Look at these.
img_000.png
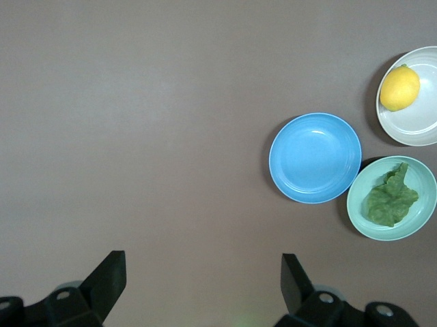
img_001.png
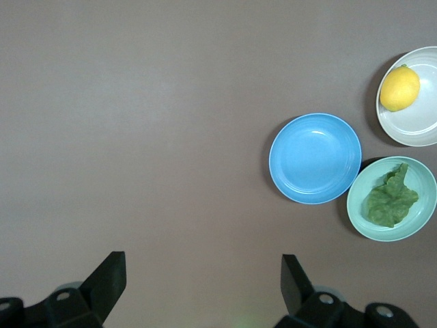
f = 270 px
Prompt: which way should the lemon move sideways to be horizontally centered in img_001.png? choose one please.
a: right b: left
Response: b

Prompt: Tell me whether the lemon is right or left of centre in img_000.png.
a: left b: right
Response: b

